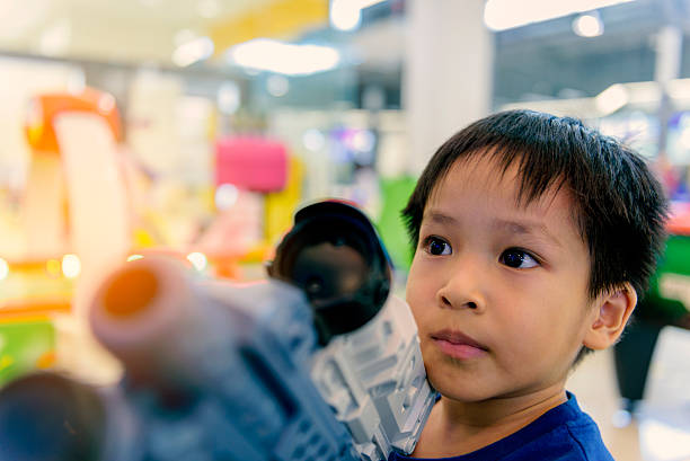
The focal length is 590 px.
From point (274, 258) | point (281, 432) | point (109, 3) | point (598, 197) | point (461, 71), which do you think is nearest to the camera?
point (281, 432)

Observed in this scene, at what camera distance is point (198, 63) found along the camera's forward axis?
4281 mm

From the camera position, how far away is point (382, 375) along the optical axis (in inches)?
11.5

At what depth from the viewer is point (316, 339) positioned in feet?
0.79

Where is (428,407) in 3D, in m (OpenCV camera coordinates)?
(0.06, 0.12, 0.39)

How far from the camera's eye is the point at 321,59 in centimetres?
449

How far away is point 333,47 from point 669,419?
351 centimetres

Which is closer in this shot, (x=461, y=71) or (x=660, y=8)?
(x=461, y=71)

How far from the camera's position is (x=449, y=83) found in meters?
2.41

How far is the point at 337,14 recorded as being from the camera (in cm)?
388

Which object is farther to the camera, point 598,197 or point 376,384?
point 598,197

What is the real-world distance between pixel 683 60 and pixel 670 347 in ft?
6.10

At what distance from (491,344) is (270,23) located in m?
4.23

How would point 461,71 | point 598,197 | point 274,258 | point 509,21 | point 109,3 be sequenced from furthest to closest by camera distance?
1. point 109,3
2. point 509,21
3. point 461,71
4. point 598,197
5. point 274,258

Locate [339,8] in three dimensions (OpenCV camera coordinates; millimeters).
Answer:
(-33, -1439, 3799)

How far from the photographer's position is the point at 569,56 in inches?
161

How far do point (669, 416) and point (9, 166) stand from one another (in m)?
3.58

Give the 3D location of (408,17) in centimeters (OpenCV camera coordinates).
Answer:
(35, -119, 326)

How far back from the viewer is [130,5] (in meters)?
3.95

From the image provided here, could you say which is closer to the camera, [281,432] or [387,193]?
[281,432]

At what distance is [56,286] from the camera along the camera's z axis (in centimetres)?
171

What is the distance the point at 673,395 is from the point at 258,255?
1476 millimetres

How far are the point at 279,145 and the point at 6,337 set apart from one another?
1.74 metres
